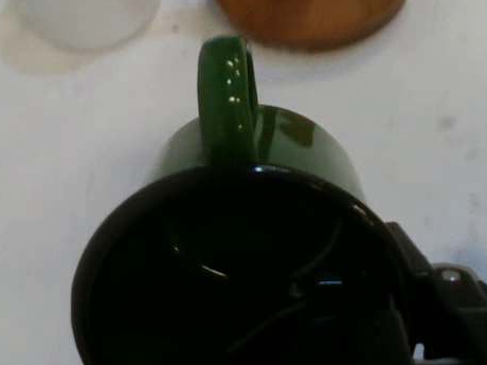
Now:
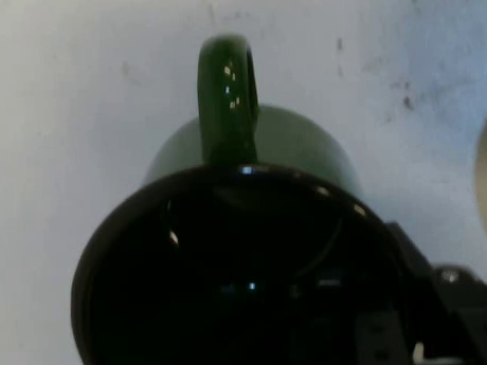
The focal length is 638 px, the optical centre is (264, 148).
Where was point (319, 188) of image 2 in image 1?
moved
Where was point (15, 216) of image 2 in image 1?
out of view
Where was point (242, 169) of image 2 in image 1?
moved
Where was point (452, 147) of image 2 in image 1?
out of view
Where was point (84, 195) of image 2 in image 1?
out of view
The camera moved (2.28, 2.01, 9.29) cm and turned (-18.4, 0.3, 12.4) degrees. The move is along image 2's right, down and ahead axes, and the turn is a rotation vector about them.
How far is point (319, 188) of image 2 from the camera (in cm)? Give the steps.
Match in image 1: it moved, so can't triangulate
Depth by eye ≈ 14.5 cm
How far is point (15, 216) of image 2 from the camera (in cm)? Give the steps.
Match in image 1: out of view, so can't triangulate
Depth by eye ≈ 28.9 cm
